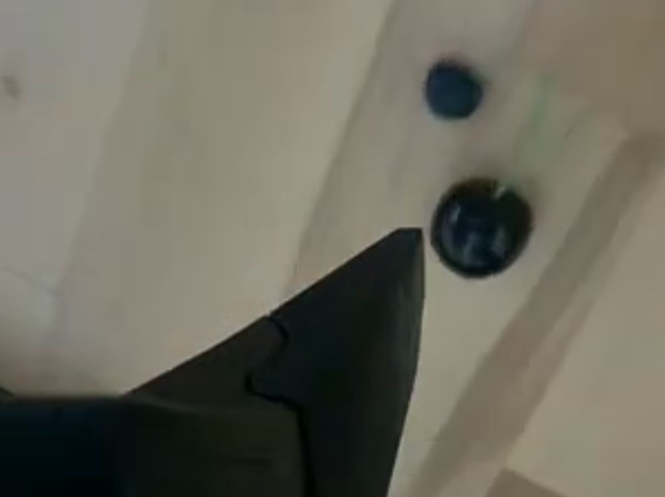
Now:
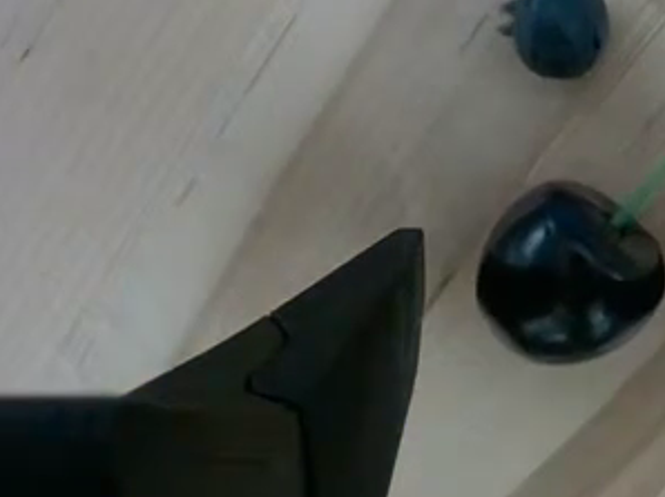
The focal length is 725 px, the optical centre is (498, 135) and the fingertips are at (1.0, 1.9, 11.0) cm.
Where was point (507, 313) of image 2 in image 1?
[448, 248]
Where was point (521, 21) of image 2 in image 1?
[430, 95]
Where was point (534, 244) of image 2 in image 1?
[456, 214]
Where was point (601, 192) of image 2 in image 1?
[491, 178]
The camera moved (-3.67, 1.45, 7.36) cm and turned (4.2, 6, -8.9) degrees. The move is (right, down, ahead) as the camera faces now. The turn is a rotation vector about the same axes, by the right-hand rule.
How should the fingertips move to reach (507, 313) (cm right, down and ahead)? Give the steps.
Same point in image 1: (448, 248)
Lens distortion: small
Corrected for the turn = (448, 248) rotated by (-4.2, -6, 8.9) degrees = (348, 290)
Shift in x = 348 - 507 = -159 px
Pixels from centre = 348 - 498 = -150 px
Depth = (focal length * move right - pixels from centre * move ahead) / shift = (725 * (-3.67) - (-150) * 7.36) / (-159) = (-2660.75 - (-1104)) / (-159) = -1556.75 / (-159) = 9.8 cm
Right of the camera = (x - centre x) * depth / focal length = (507 - 498) * 9.8 / 725 = 0.1 cm
Down from the camera = (y - centre y) * depth / focal length = (313 - 135) * 9.8 / 725 = 2.4 cm
From the fingertips = (right, down, depth) - fingertips = (0.1, 2.4, 9.8) - (1.0, 1.9, 11.0) = (-0.9, 0.5, -1.2) cm
Between the fingers? yes
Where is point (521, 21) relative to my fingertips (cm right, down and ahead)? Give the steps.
Same point in image 1: (430, 95)
Lens distortion: small
Corrected for the turn = (430, 95) rotated by (-4.2, -6, 8.9) degrees = (356, 132)
Shift in x = 356 - 521 = -165 px
Pixels from centre = 356 - 498 = -142 px
Depth = (focal length * move right - pixels from centre * move ahead) / shift = (725 * (-3.67) - (-142) * 7.36) / (-165) = (-2660.75 - (-1045.12)) / (-165) = -1615.63 / (-165) = 9.8 cm
Right of the camera = (x - centre x) * depth / focal length = (521 - 498) * 9.8 / 725 = 0.3 cm
Down from the camera = (y - centre y) * depth / focal length = (21 - 135) * 9.8 / 725 = -1.5 cm
From the fingertips = (right, down, depth) - fingertips = (0.3, -1.5, 9.8) - (1.0, 1.9, 11.0) = (-0.7, -3.4, -1.2) cm
Between the fingers? no
